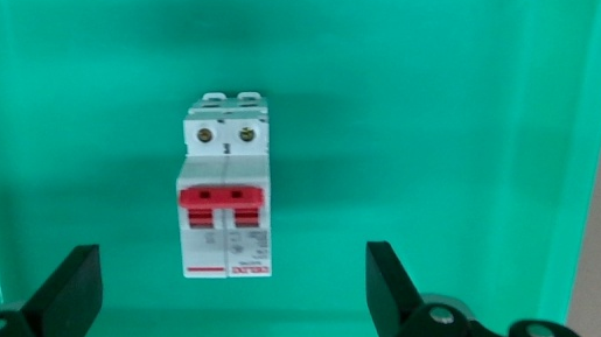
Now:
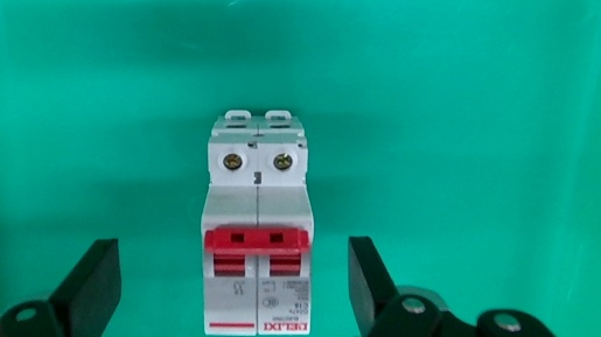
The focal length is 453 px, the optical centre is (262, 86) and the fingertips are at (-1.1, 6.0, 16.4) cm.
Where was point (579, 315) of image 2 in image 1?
[519, 264]
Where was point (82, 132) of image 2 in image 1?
[80, 114]
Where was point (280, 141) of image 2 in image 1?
[245, 117]
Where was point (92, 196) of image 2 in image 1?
[91, 170]
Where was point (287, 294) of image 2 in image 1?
[250, 242]
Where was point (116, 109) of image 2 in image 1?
[109, 93]
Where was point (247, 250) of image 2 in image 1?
[212, 205]
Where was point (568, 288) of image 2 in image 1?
[511, 242]
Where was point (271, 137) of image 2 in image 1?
[238, 114]
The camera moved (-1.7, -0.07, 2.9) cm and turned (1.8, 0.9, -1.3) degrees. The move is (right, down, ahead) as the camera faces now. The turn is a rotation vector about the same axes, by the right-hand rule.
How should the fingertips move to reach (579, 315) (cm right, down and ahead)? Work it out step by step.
In image 1: (519, 264)
Lens distortion: small
Without the rotation = (519, 264) rotated by (-1.8, -0.9, 1.3) degrees = (509, 285)
Shift in x = 509 - 579 = -70 px
Pixels from centre = 509 - 262 = 247 px
Depth = (focal length · move right - pixels from centre · move ahead) / shift = (453 · (-1.7) - 247 · 2.9) / (-70) = (-770.1 - 716.3) / (-70) = -1486.4 / (-70) = 21.2 cm
Right of the camera ≈ 15.0 cm
Down from the camera ≈ 10.8 cm
From the fingertips = (right, down, depth) - fingertips = (15.0, 10.8, 21.2) - (-1.1, 6.0, 16.4) = (16.1, 4.8, 4.8) cm
Would the fingertips close on that exact spot? no
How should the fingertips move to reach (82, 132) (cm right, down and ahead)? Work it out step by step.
In image 1: (80, 114)
Lens distortion: small, but the shift is too small to rely on once the turn is undone
Depth by eye ≈ 20.3 cm
Right of the camera = (x - centre x) · depth / focal length = (82 - 262) · 20.3 / 453 = -8.1 cm
Down from the camera = (y - centre y) · depth / focal length = (132 - 86) · 20.3 / 453 = 2.1 cm
From the fingertips = (right, down, depth) - fingertips = (-8.1, 2.1, 20.3) - (-1.1, 6.0, 16.4) = (-7.0, -3.9, 3.9) cm
Would the fingertips close on that exact spot? no
